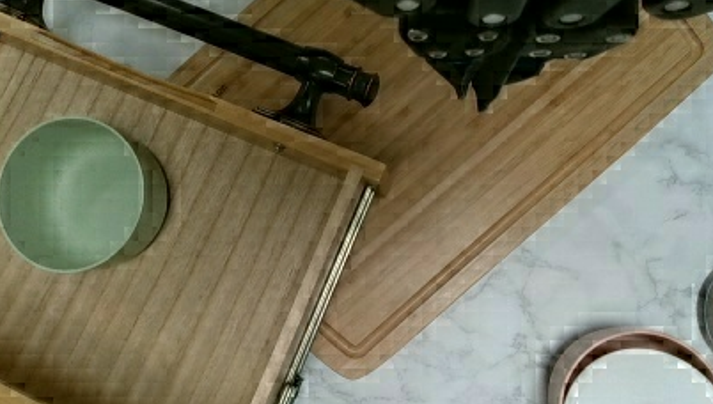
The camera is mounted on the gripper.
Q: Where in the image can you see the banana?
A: I don't see any banana in this image.
Q: At which pixel can you see the cutting board, and how far away, in inches?
A: <531, 190>, 16.9 in
Q: Depth check: which is nearer the camera, the handle seen at <329, 73> or the surface at <329, 41>?
A: the handle seen at <329, 73>
Q: Give me the depth of the surface at <282, 80>. In inches, please.
A: around 17.9 in
